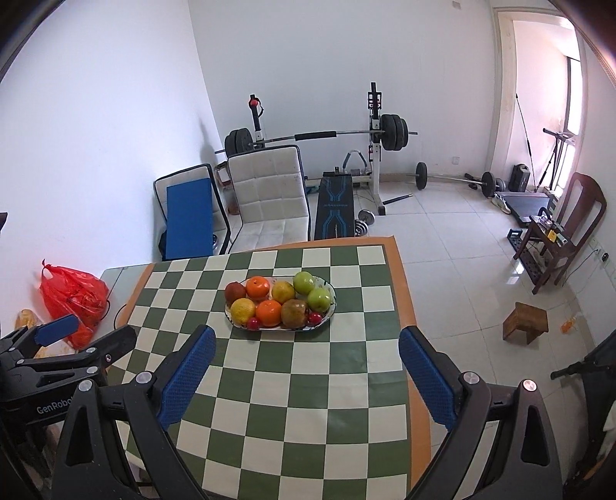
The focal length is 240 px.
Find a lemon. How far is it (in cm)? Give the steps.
Location: (242, 309)
Edge pixels: (233, 302), (250, 318)
Apparent size = √((250 - 233)² + (318 - 302)²) = 23 px
Actual size ≈ 5.3 cm
Depth = focal length × actual size / apparent size = 240 × 5.3 / 23 = 55.3 cm
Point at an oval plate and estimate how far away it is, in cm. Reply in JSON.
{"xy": [322, 284], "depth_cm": 58.0}
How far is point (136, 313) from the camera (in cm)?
60.9
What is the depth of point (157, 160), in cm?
118.4
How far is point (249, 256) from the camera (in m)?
0.716
